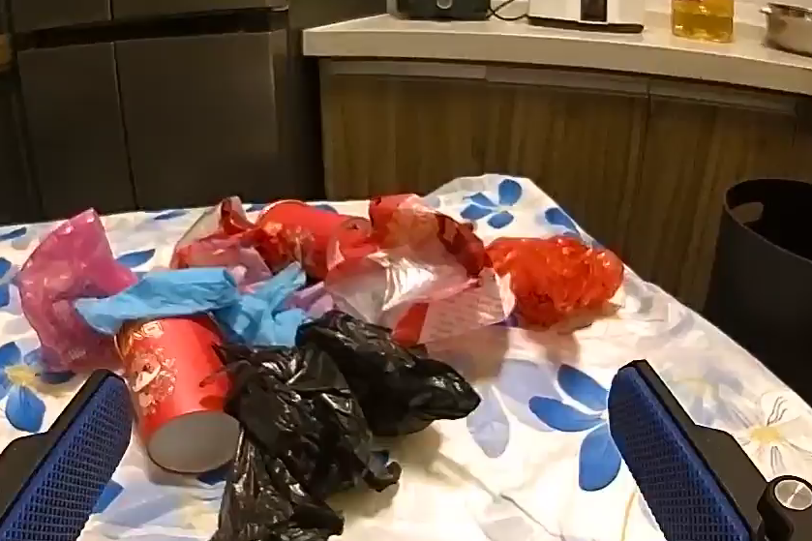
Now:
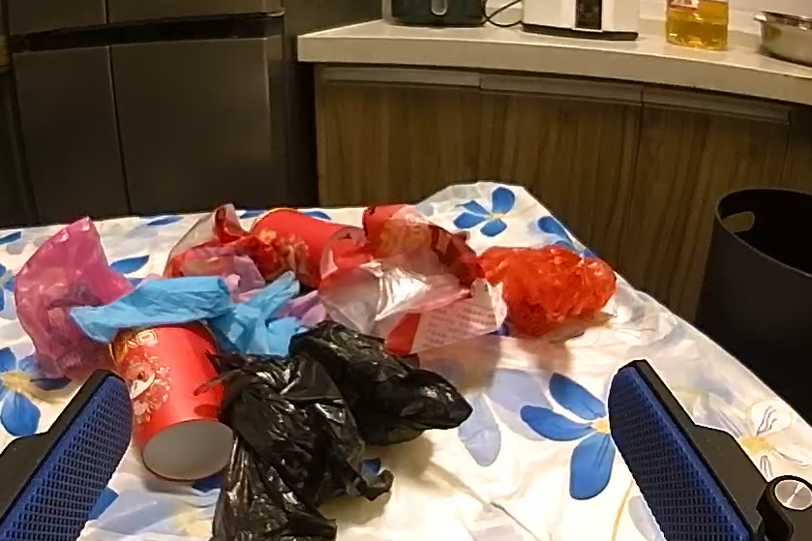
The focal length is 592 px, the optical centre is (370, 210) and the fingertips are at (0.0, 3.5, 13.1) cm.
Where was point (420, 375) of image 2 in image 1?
[428, 364]
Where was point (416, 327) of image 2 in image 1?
[424, 317]
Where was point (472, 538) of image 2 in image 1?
[482, 530]
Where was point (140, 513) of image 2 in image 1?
[145, 506]
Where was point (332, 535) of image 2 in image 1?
[339, 527]
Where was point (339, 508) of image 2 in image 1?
[346, 500]
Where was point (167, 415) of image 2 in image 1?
[173, 407]
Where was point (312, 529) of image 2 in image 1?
[319, 521]
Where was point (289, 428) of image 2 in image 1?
[296, 419]
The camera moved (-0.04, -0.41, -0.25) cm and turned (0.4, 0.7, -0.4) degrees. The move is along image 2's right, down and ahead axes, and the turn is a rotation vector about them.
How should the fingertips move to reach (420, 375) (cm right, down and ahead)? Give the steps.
In image 1: (428, 364)
Lens distortion: small
Without the rotation = (428, 364) rotated by (-0.4, -0.7, 0.4) degrees = (420, 369)
Disparity in y = 369 - 375 = -6 px, too small to triangulate
Depth ≈ 29.3 cm
Right of the camera ≈ 2.5 cm
Down from the camera ≈ 8.4 cm
Offset = (right, down, depth) - fingertips = (2.5, 8.4, 29.3) - (0.0, 3.5, 13.1) = (2.5, 4.9, 16.2) cm
Would the fingertips close on that exact spot? no
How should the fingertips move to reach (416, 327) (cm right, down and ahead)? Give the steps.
In image 1: (424, 317)
Lens distortion: small
Without the rotation = (424, 317) rotated by (-0.4, -0.7, 0.4) degrees = (416, 322)
Disparity in y = 322 - 327 = -5 px, too small to triangulate
Depth ≈ 34.7 cm
Right of the camera = (x - centre x) * depth / focal length = (416 - 370) * 34.7 / 592 = 2.7 cm
Down from the camera = (y - centre y) * depth / focal length = (327 - 210) * 34.7 / 592 = 6.9 cm
Offset = (right, down, depth) - fingertips = (2.7, 6.9, 34.7) - (0.0, 3.5, 13.1) = (2.7, 3.4, 21.6) cm
Would the fingertips close on that exact spot? no
